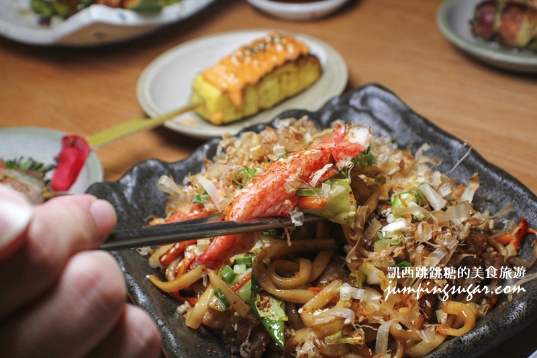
Depth to the white oval plate at column 207, row 54, please. No need to be exact. Answer in a sentence.

In this image, the depth of the white oval plate at column 207, row 54 is roughly 575 millimeters.

What's the as-the-crow-flies distance from the black chopstick at column 195, row 230 to the wooden skewer stick at column 133, row 127? No need to be exact. Answer in a sentence.

Between the black chopstick at column 195, row 230 and the wooden skewer stick at column 133, row 127, the distance is 198 millimeters.

From where the camera sits, does the black chopstick at column 195, row 230 lie nearer than the wooden skewer stick at column 133, row 127?

Yes

Determine the distance from the white oval plate at column 207, row 54 to point column 421, row 183. No need to be exact. Answer in a sentence.

The distance from the white oval plate at column 207, row 54 to point column 421, row 183 is 273 millimeters.

